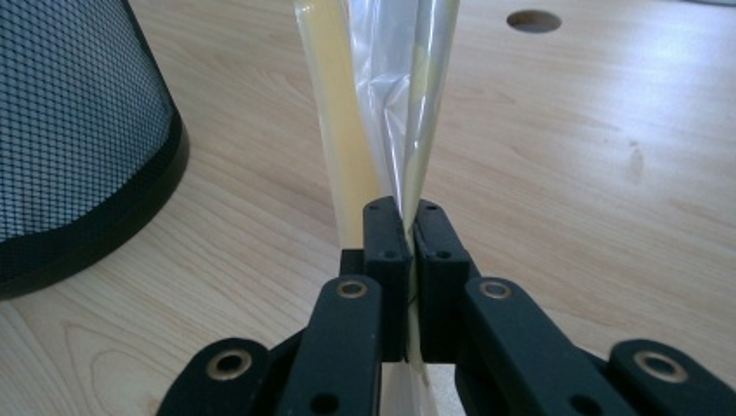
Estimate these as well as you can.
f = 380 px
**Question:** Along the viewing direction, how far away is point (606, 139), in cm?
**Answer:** Approx. 24.8 cm

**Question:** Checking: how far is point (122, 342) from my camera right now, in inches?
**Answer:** Approx. 7.4 in

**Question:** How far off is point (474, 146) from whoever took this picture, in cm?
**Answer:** Approx. 25.5 cm

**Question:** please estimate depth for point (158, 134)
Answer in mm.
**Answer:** Approx. 253 mm

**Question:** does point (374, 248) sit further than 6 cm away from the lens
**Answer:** Yes

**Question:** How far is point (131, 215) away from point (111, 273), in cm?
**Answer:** Approx. 3.5 cm

